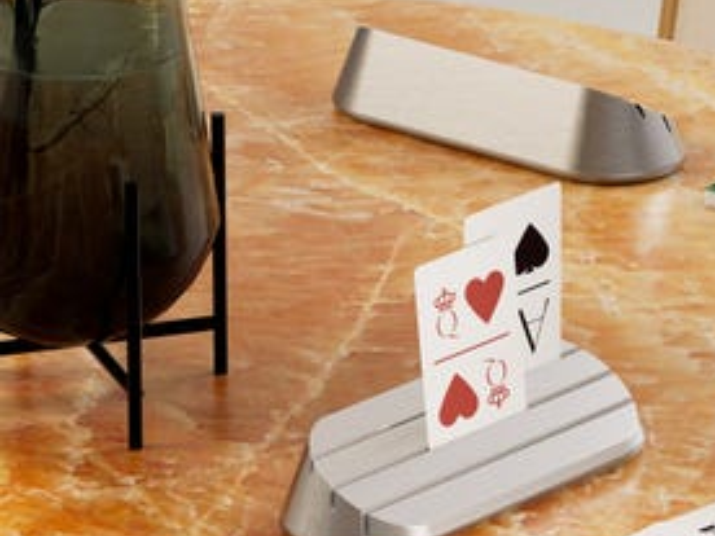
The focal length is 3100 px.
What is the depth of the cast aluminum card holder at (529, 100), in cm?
169.4
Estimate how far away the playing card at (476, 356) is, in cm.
127.1
